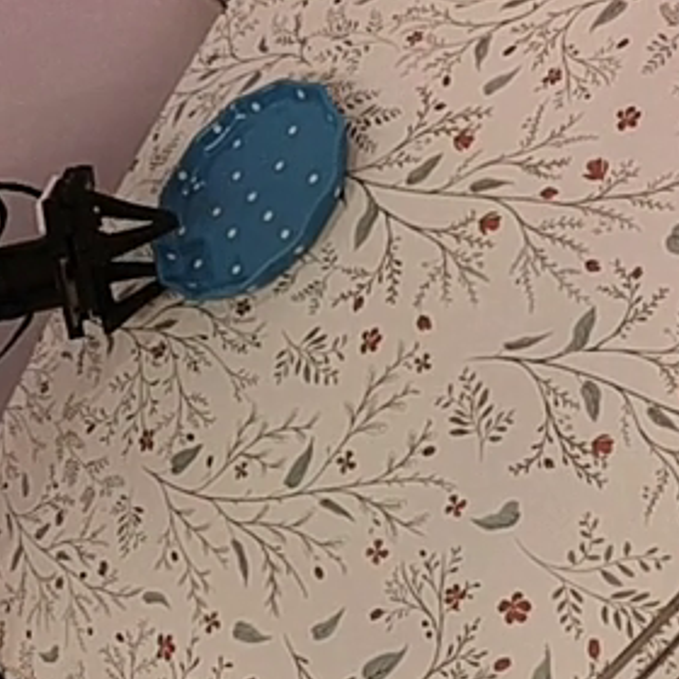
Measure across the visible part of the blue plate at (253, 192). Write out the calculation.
Real size ≈ 19.4 cm
Edges: (163, 281), (336, 108)
Apparent size = √((336 − 163)² + (281 − 108)²) = 245 px
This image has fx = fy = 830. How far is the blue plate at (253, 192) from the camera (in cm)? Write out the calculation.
Distance from the camera = focal length × real size ÷ apparent size = 830 × 19.4 ÷ 245 = 65.7 cm
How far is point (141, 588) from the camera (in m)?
0.56
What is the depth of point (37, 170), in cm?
78.3
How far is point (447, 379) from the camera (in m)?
0.48
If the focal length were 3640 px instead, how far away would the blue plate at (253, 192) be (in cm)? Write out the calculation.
Distance from the camera = focal length × real size ÷ apparent size = 3640 × 19.4 ÷ 245 = 288.2 cm
